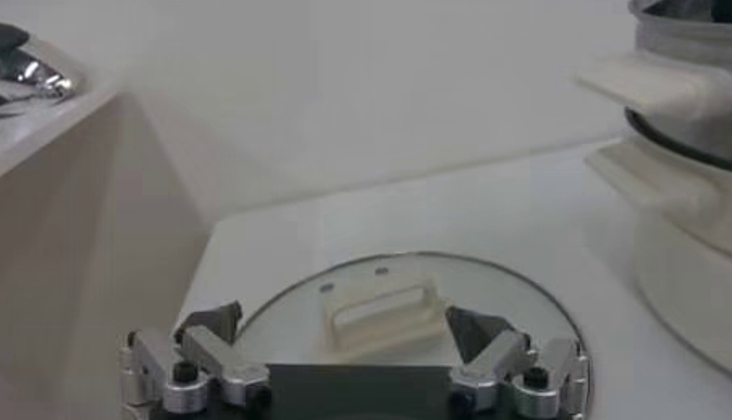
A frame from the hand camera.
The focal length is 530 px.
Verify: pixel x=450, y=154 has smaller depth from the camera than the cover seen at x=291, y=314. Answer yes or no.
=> No.
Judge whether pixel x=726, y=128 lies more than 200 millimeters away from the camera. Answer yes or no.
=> Yes.
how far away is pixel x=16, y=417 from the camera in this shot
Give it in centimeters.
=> 83.9
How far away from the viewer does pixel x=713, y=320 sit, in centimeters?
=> 34.7
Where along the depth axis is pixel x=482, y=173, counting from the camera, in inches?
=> 26.4
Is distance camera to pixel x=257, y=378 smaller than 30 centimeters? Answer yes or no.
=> Yes.
